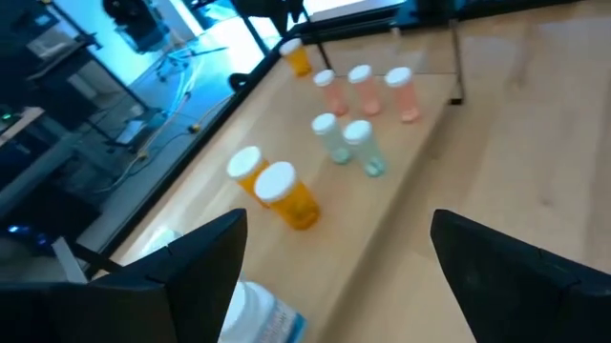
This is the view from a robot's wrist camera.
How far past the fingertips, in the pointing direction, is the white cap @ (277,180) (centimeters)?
18.0 cm
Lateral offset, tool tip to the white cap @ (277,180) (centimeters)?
4.0 cm left
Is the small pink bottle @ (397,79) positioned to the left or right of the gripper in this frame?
Right
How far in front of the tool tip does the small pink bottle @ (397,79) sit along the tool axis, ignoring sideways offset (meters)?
0.244 m
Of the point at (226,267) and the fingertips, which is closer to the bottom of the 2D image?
The point at (226,267)
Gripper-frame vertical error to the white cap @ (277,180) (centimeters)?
5.1 cm down
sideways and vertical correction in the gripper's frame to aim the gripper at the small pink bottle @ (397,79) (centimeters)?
8.3 cm right, then 3.9 cm up
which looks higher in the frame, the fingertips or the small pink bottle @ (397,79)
The small pink bottle @ (397,79)
